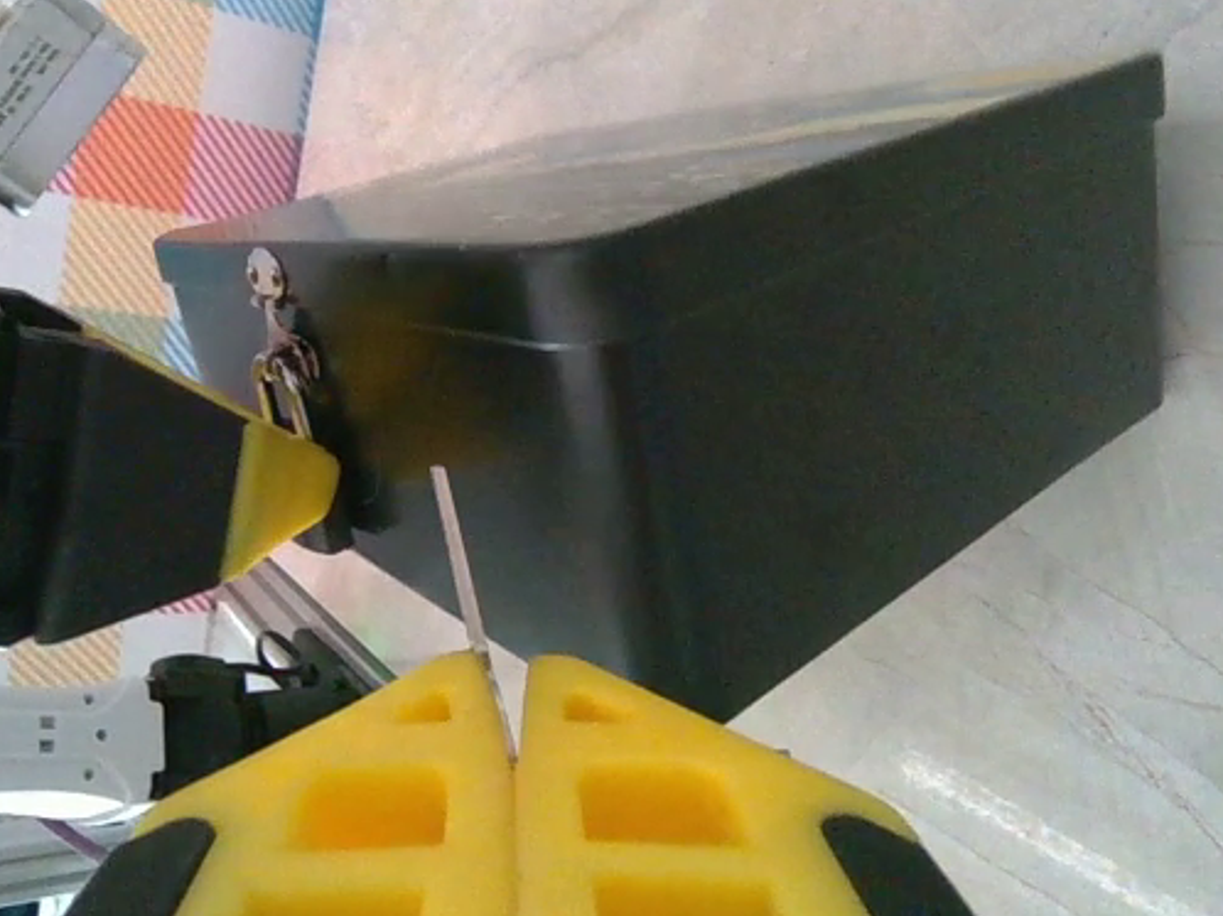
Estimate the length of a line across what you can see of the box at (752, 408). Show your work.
Physical span ≈ 19.3 cm
Opposite edges: (347, 473), (1157, 344)
Apparent span = √((1157 − 347)² + (473 − 344)²) = 820 px
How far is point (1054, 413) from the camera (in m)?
0.211
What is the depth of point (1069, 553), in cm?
25.6
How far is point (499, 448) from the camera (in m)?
0.167
